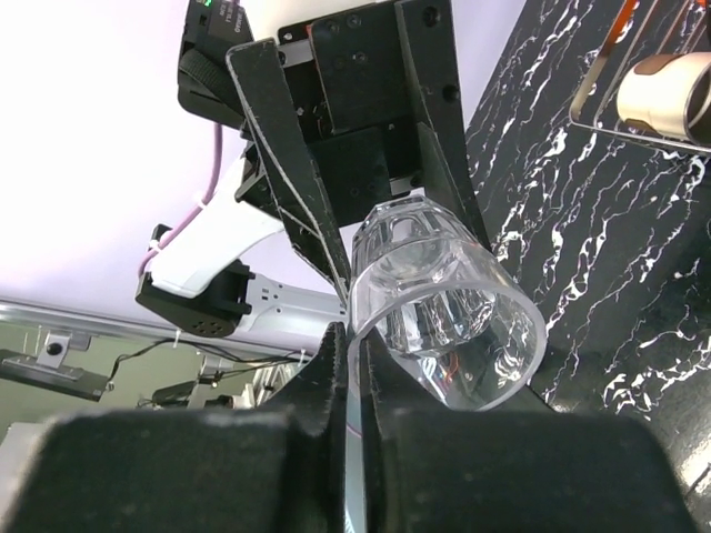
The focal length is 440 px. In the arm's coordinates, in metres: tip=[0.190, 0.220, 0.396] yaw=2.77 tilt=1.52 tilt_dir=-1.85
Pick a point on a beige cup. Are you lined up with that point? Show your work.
Beige cup: pixel (664, 91)
Spot straight below the gripper: (415, 343)
Gap right in the picture ≈ 0.057 m
Gap up in the picture ≈ 0.272 m
Picture right, in the arm's axes = (cos(yaw), sin(yaw)) = (cos(2.77), sin(2.77)) = (-0.932, 0.363)
Picture up, in the arm's axes = (-sin(yaw), cos(yaw)) = (-0.363, -0.932)
Move = gap right × picture right + gap up × picture up = 0.057 × (-0.932, 0.363) + 0.272 × (-0.363, -0.932) = (-0.152, -0.233) m
Target = tip + move = (0.190, 0.220) + (-0.152, -0.233) = (0.038, -0.013) m
Distance to move = √((-0.152)² + (-0.233)²) = 0.278 m
Lined up (within 0.02 m)? 0.278 ≥ 0.02, so no
